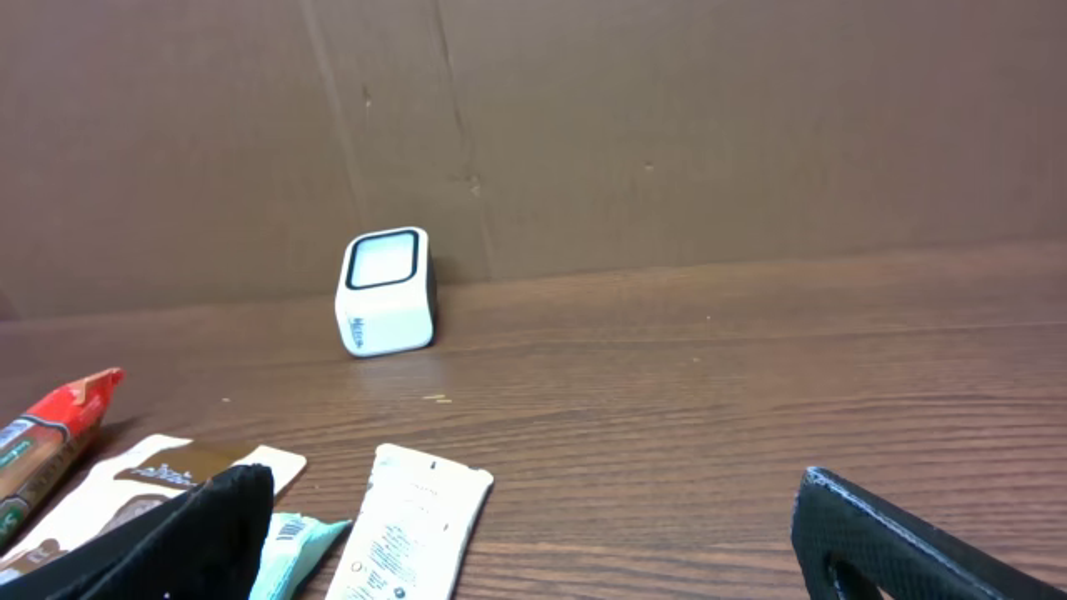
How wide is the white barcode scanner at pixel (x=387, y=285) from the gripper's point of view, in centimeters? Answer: Roughly 9.5 cm
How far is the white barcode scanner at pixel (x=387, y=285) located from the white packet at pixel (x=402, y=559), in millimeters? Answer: Roughly 297 mm
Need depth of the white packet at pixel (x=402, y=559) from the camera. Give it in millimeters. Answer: Roughly 274 mm
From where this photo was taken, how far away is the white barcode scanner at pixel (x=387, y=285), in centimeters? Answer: Roughly 52.3 cm
